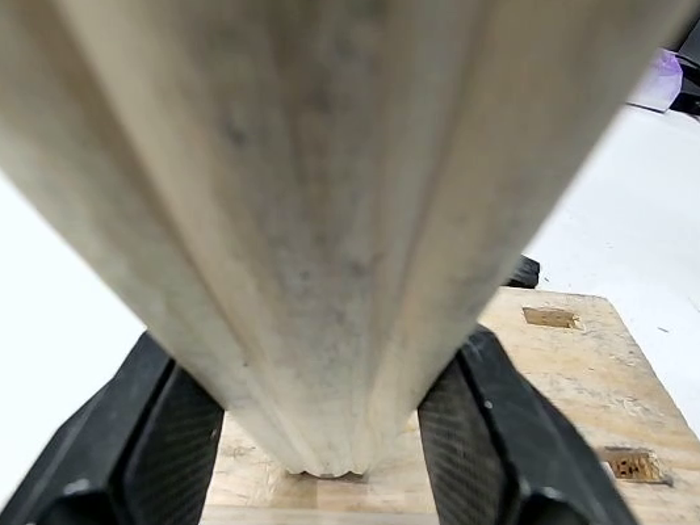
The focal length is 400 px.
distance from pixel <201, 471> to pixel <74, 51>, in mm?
63 mm
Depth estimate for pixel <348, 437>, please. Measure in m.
0.084 m
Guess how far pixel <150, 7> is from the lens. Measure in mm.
33 mm
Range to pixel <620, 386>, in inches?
5.7 in
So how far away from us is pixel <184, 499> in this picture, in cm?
6.1 cm
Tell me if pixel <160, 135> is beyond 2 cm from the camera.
yes
